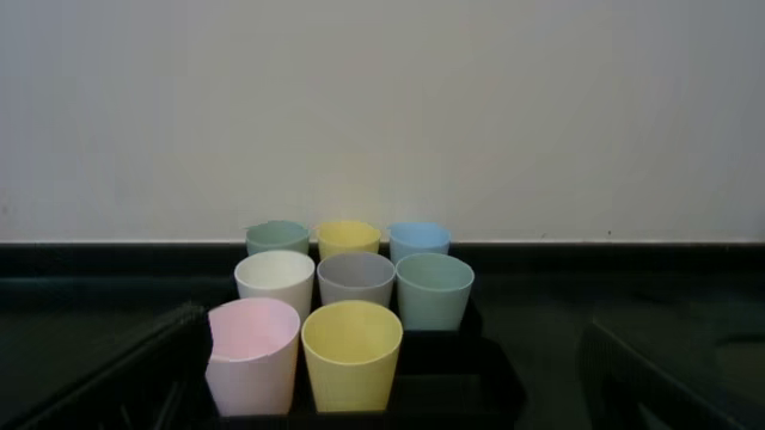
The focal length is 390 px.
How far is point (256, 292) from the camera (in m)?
0.340
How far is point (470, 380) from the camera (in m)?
0.359
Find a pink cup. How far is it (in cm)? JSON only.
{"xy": [254, 323], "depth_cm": 31.9}
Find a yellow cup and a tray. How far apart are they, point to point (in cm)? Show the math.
Yellow cup: at (352, 329), depth ~ 32.0 cm
Tray: at (458, 388), depth ~ 35.1 cm
Difference in the image plane ~ 11.4 cm
Depth difference = 35.1 - 32.0 = 3.1 cm
Straight-line distance = sqrt(difference in the image plane**2 + depth difference**2) = sqrt(11.4**2 + 3.1**2) = 11.8 cm
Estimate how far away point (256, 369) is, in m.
0.259
